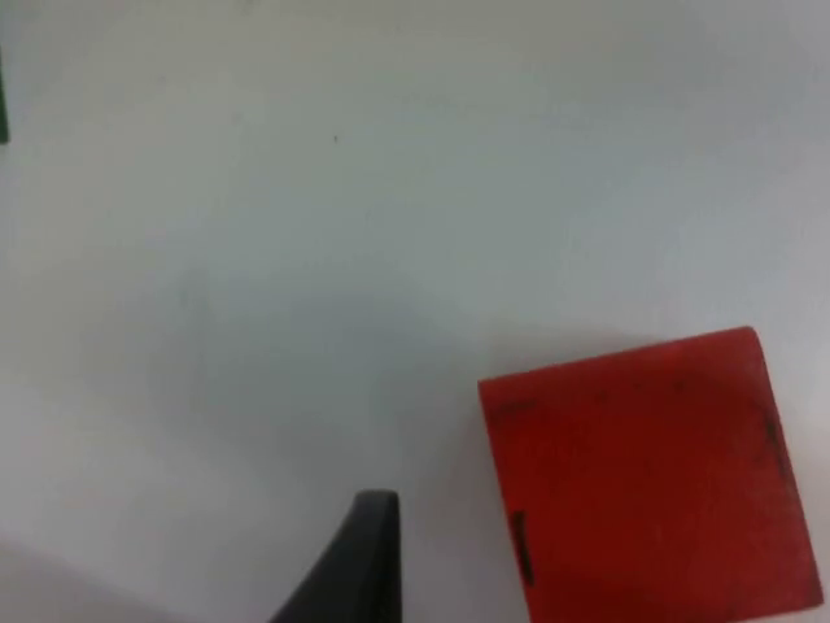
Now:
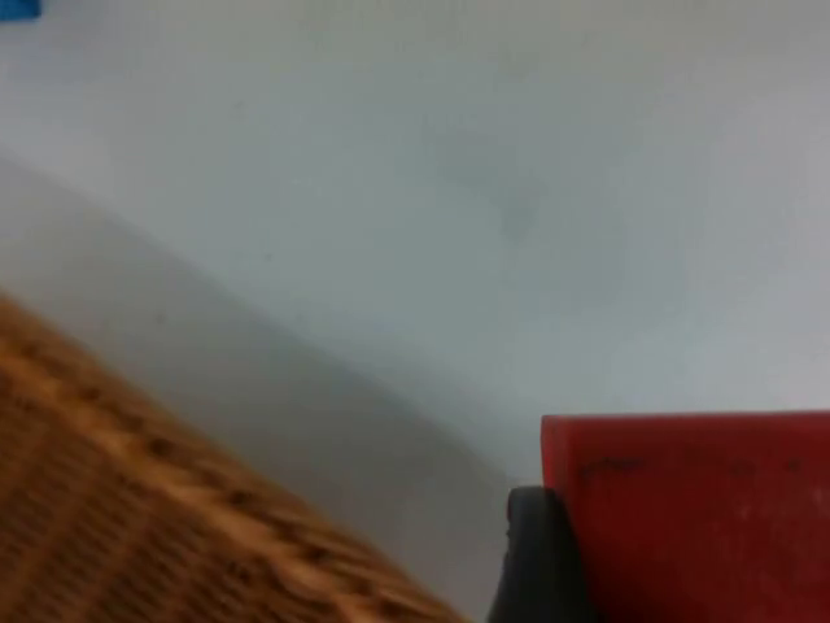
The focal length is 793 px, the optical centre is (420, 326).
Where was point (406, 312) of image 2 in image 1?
[66, 446]
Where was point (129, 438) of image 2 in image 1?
out of view
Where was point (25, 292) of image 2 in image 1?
out of view
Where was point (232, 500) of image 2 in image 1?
out of view
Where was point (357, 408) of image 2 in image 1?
[29, 593]
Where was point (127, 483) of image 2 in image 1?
out of view
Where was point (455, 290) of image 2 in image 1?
[125, 400]
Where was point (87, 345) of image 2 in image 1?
out of view
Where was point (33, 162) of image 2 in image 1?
out of view
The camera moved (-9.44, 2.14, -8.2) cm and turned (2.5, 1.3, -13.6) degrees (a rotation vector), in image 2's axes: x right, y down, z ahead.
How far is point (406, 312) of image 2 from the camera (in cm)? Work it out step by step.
Match in image 1: (66, 446)
Lens distortion: small
Without the rotation = (66, 446) rotated by (-2.5, -1.3, 13.6) degrees = (20, 392)
Shift in x = 20 − 406 = -386 px
Pixels from centre = 20 − 420 = -400 px
Depth = (focal length × move right − pixels from centre × move ahead) ÷ shift = (793 × (-9.44) − (-400) × (-8.2)) ÷ (-386) = (-7485.92 − 3280) ÷ (-386) = -10765.92 ÷ (-386) = 27.9 cm
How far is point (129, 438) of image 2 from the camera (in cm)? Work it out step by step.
Match in image 1: out of view, so can't triangulate
Depth ≈ 21.9 cm
